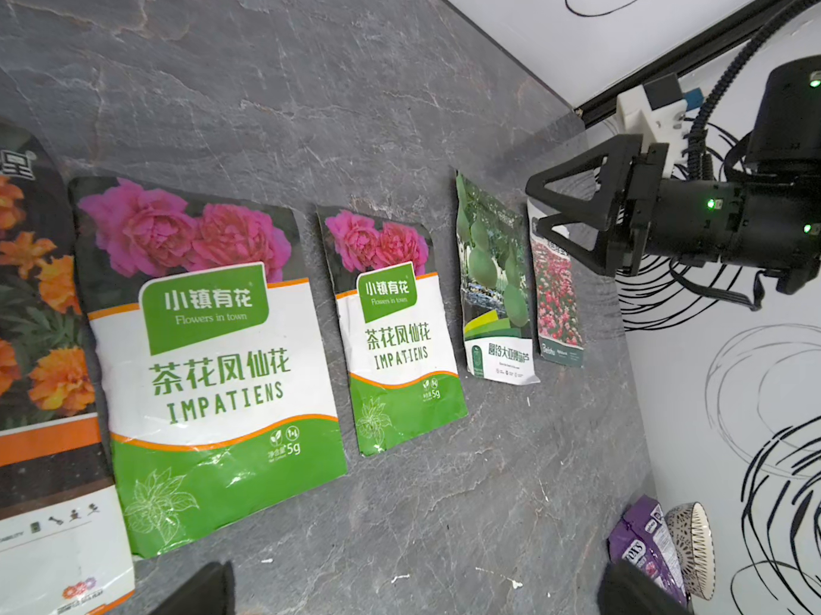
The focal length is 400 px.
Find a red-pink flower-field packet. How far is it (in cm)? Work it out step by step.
Position in the image: (199, 306)
Endpoints: (177, 191), (240, 518)
Apparent size = sqrt((240 - 177)^2 + (518 - 191)^2) = 333 px
True size: about 14.6 cm
Depth = focal length * true size / apparent size = 400 * 14.6 / 333 = 17.5 cm
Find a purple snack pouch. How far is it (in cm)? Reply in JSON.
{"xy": [639, 541], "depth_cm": 49.1}
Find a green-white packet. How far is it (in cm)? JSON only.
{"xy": [405, 385], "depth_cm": 27.3}
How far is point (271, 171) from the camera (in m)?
0.231
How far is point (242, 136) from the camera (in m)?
0.221
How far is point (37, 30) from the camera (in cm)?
16.4
